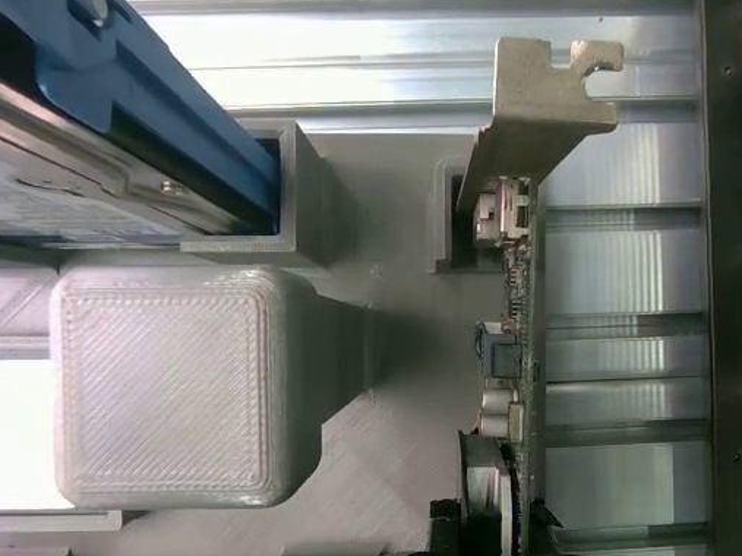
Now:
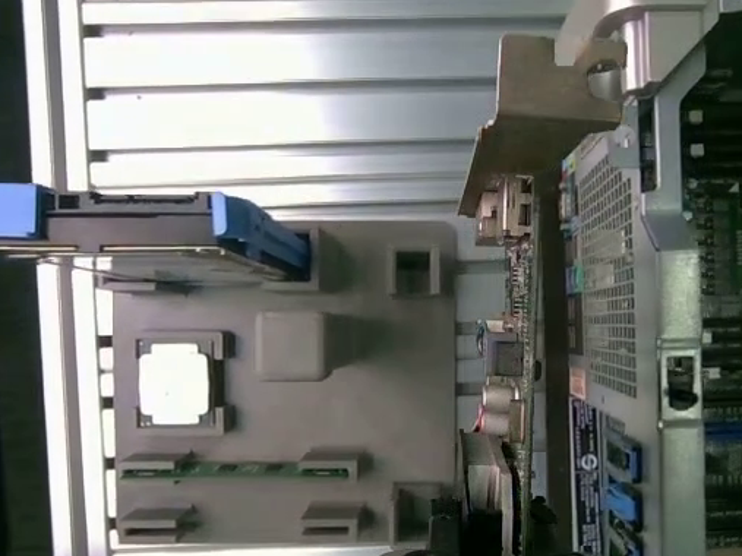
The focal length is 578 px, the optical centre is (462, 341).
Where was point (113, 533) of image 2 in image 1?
out of view
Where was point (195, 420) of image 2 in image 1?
[68, 505]
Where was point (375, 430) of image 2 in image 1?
[404, 514]
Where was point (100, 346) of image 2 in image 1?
out of view
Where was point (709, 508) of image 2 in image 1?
out of view
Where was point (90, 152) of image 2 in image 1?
out of view
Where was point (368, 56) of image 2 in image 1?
out of view
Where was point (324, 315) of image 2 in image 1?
[290, 277]
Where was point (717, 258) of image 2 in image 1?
out of view
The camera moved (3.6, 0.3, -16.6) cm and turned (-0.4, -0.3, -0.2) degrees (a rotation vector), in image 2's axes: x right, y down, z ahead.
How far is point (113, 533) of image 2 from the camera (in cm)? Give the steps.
Same point in image 1: out of view, so can't triangulate
Depth by eye ≈ 37.5 cm
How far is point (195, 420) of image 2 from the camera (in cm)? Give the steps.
Same point in image 1: (68, 505)
Lens distortion: small
Corrected for the turn = (68, 505) rotated by (0.4, 0.3, 0.2) degrees = (73, 499)
Disparity in x = 73 − 195 = -122 px
Pixels from centre = 73 − 462 = -389 px
Depth = (focal length × move right − pixels from centre × move ahead) / disparity = (578 × 3.6 − (-389) × (-16.6)) / (-122) = (2080.8 − 6457.4) / (-122) = -4376.6 / (-122) = 35.9 cm
